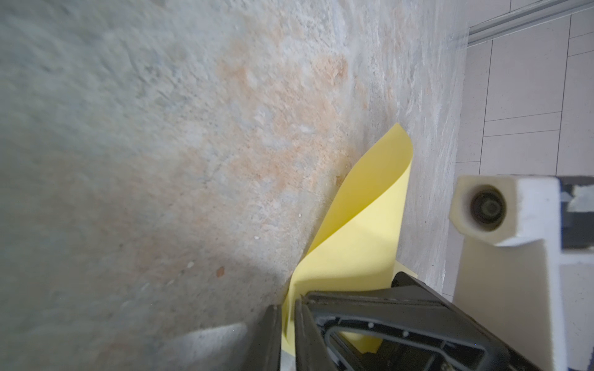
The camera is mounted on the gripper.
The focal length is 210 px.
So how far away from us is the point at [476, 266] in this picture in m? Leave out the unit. 0.105
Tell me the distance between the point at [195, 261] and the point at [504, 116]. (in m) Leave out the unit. 0.722
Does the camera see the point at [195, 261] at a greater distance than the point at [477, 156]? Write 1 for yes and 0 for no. 0
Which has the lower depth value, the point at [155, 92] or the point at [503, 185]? point at [155, 92]
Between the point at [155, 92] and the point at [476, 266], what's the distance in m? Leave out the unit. 0.152
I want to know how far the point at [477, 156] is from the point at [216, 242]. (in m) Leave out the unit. 0.684
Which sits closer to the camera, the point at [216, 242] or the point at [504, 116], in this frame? point at [216, 242]
